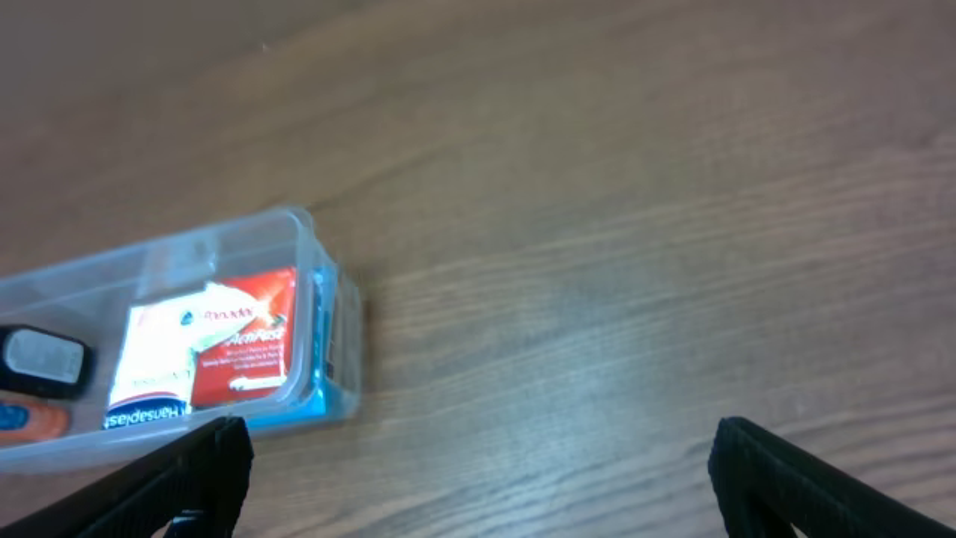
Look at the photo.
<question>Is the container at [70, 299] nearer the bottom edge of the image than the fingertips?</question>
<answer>No.</answer>
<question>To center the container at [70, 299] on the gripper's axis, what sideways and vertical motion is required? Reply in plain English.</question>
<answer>Shift 12.7 in to the left and 4.4 in down.</answer>
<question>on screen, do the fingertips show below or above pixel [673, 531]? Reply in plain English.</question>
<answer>The fingertips appear above pixel [673, 531] in the image.</answer>
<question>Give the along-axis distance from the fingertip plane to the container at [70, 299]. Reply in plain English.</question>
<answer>The container at [70, 299]: 10.3 in.</answer>
